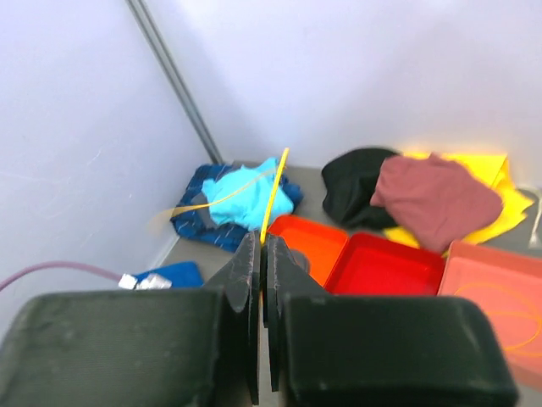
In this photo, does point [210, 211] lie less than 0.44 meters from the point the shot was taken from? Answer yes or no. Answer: No.
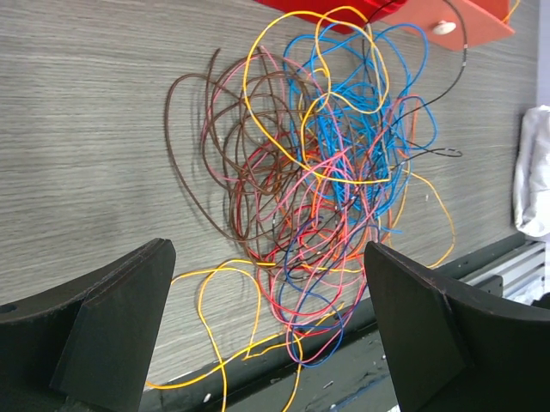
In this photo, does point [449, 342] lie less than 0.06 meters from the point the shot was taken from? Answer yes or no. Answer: No.
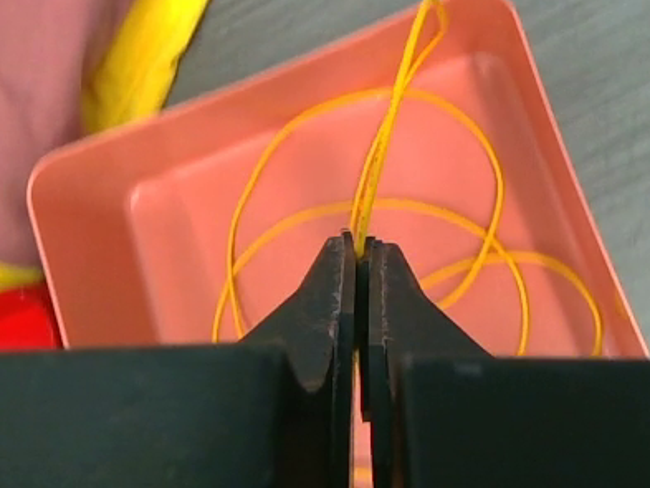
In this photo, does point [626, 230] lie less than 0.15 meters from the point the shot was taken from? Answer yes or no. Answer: No.
